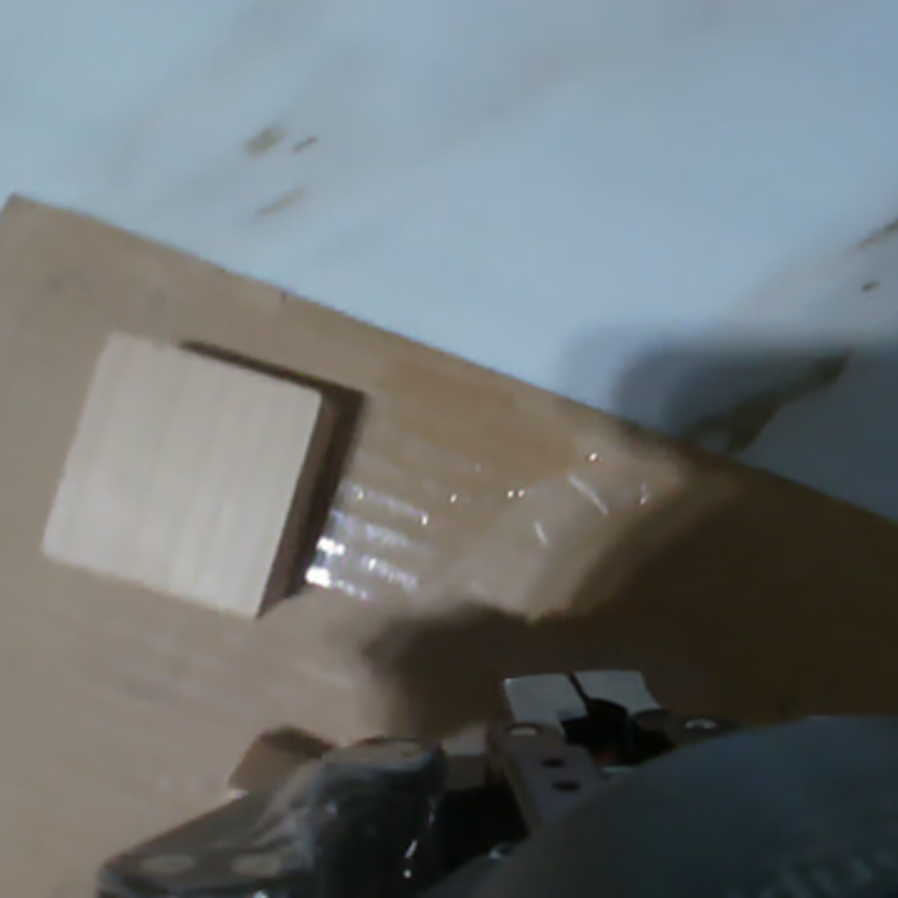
narrower than 11 centimetres, the block at [175, 507]? Answer in JSON.

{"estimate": true}

how far away is the block at [175, 507] from the camera in this shot
[centimeters] Answer in JSON.

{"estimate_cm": 23.7}

